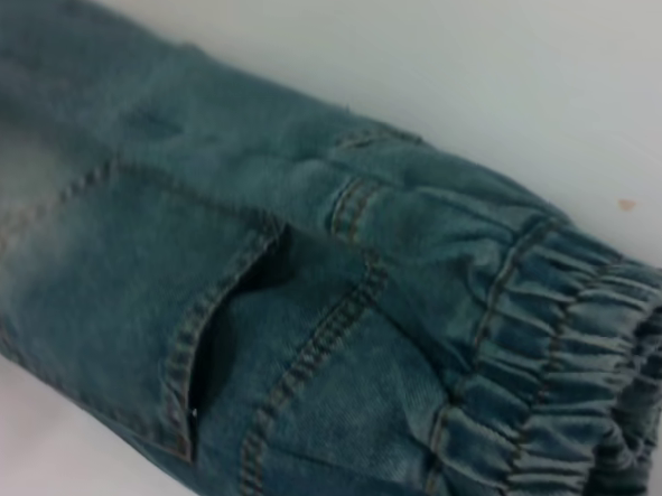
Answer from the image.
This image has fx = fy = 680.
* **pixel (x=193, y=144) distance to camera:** 269 millimeters
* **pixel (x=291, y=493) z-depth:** 212 millimeters
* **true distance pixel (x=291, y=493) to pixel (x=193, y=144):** 137 millimeters
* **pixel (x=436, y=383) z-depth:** 190 millimeters
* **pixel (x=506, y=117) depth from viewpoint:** 285 millimeters
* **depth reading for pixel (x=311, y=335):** 226 millimeters
